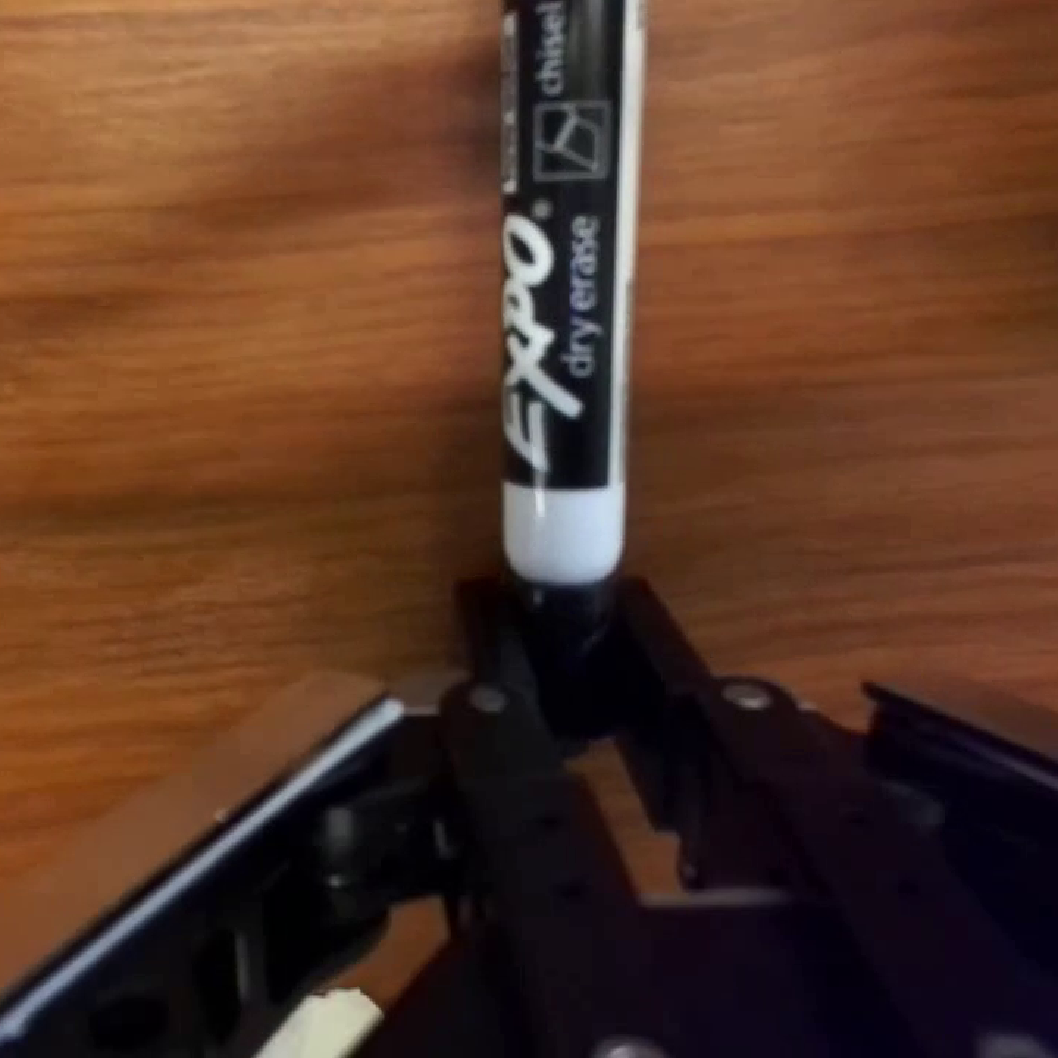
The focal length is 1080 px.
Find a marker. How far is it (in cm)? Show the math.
Location: (565, 296)
Opposite edges: (503, 299), (633, 301)
Apparent span = √((633 - 503)² + (301 - 299)²) = 130 px
True span ≈ 1.6 cm
Depth = focal length · true span / apparent span = 1080 · 1.6 / 130 = 13.3 cm
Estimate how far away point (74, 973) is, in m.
0.09
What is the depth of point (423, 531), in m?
0.16
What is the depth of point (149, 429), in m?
0.16
